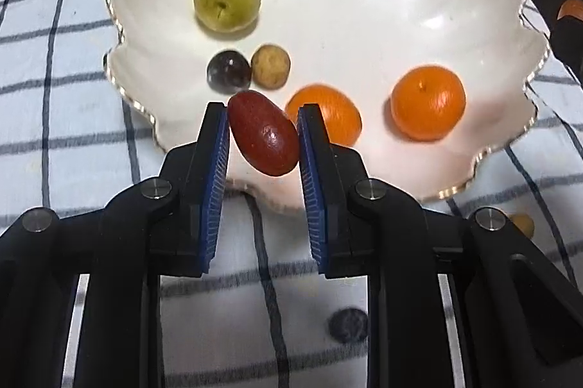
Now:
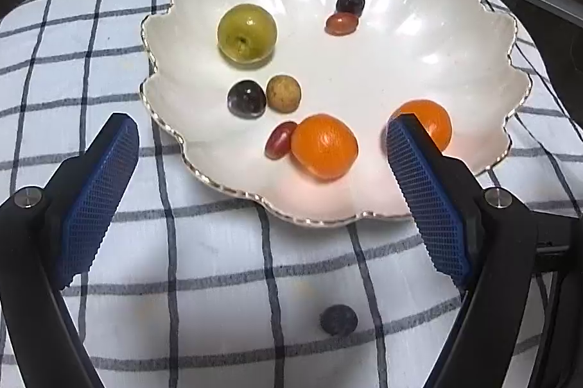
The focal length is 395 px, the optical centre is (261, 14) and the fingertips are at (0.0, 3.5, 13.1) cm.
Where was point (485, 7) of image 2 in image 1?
out of view
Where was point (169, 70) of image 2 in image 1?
[139, 40]
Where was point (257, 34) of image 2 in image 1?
out of view
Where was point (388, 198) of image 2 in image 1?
[398, 179]
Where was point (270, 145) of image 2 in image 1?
[257, 124]
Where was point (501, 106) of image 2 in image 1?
[518, 70]
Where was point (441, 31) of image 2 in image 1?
out of view
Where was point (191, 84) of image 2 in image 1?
[164, 56]
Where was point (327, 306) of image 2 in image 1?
[336, 309]
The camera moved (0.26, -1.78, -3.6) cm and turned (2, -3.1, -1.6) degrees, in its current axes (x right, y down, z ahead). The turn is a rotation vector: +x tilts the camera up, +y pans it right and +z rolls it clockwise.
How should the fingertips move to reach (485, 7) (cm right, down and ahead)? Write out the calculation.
In image 1: out of view, so can't triangulate
Depth by eye ~ 29.5 cm
Right of the camera ~ 18.8 cm
Down from the camera ~ -0.6 cm
Offset = (right, down, depth) - fingertips = (18.8, -0.6, 29.5) - (0.0, 3.5, 13.1) = (18.8, -4.1, 16.4) cm
Between the fingers? no
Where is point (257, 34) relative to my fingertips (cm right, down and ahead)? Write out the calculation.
In image 1: out of view, so can't triangulate
Depth by eye ~ 30.4 cm
Right of the camera = (x - centre x) * depth / focal length = (257 - 261) * 30.4 / 395 = -0.3 cm
Down from the camera = (y - centre y) * depth / focal length = (34 - 14) * 30.4 / 395 = 1.5 cm
Offset = (right, down, depth) - fingertips = (-0.3, 1.5, 30.4) - (0.0, 3.5, 13.1) = (-0.3, -2.0, 17.3) cm
Between the fingers? no
